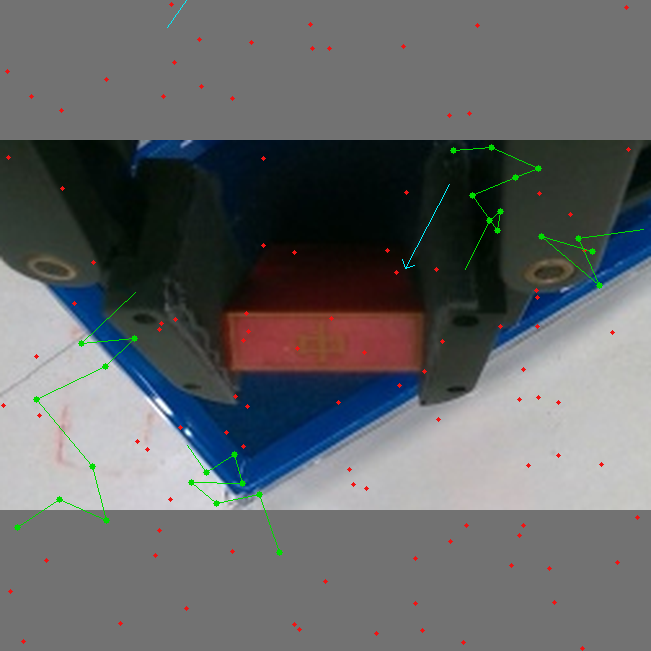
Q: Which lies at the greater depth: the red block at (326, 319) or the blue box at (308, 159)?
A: blue box
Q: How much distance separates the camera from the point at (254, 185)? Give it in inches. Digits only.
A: 4.8
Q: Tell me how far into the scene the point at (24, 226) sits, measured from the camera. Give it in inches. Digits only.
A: 2.7
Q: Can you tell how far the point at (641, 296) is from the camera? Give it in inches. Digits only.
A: 5.8
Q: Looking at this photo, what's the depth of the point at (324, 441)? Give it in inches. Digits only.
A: 5.6
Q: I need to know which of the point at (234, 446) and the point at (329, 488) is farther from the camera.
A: point at (329, 488)
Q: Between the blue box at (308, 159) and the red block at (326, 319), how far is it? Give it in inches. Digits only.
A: 1.9
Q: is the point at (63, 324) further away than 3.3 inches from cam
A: yes
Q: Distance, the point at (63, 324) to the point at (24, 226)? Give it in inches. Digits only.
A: 3.5
